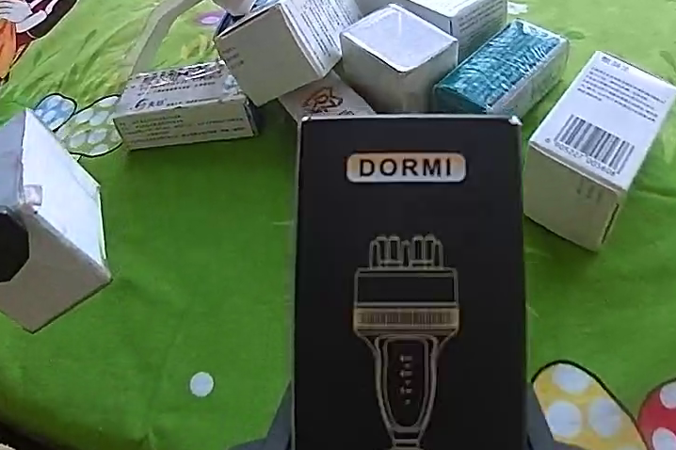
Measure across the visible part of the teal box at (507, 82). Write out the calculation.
Physical span: about 3.6 cm
Endpoints: (477, 48), (531, 109)
Span in pixels = sqrt((531 - 477)^2 + (109 - 48)^2) = 81 px
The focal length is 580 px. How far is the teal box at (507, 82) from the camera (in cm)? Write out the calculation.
Depth = focal length * physical span / span in pixels = 580 * 3.6 / 81 = 25.8 cm
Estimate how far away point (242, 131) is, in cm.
26.6
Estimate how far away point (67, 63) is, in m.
0.331
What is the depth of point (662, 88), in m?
0.214
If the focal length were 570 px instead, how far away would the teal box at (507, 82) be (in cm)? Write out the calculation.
Depth = focal length * physical span / span in pixels = 570 * 3.6 / 81 = 25.3 cm
